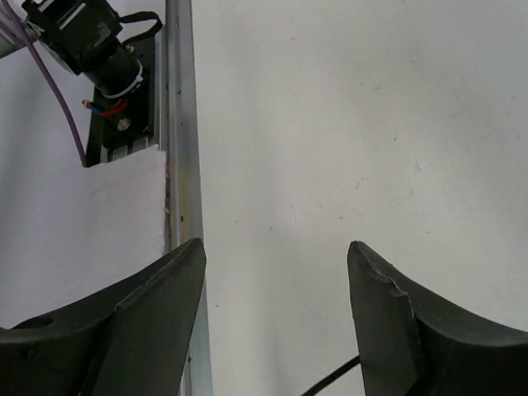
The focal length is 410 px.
Operator: fingers to the black motor block at (x=78, y=27) how far
Measure in m. Answer in JSON.
Robot: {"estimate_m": 0.421}
